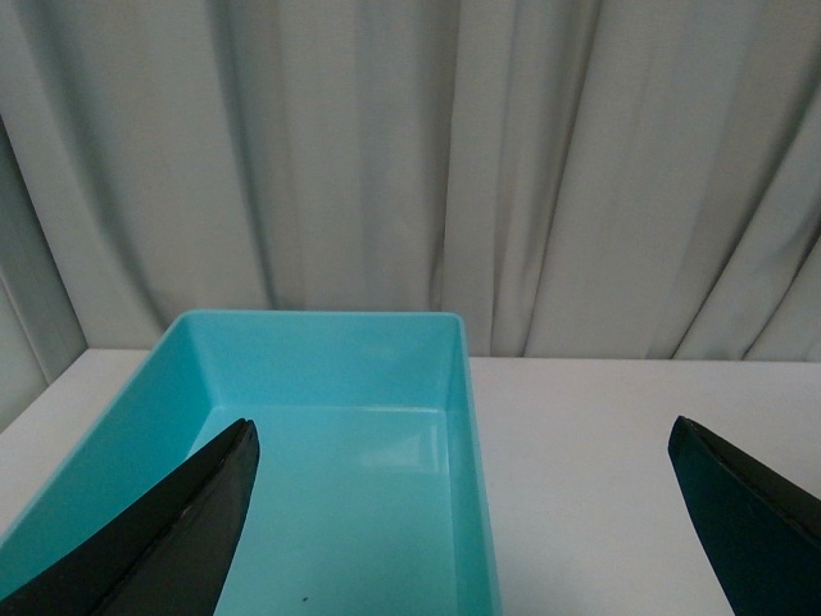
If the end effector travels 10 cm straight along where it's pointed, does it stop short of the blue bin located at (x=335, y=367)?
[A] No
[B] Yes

[B]

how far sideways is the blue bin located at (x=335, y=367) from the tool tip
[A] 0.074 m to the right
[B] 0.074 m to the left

[B]

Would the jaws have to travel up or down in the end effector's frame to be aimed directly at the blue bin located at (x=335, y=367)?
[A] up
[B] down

[B]

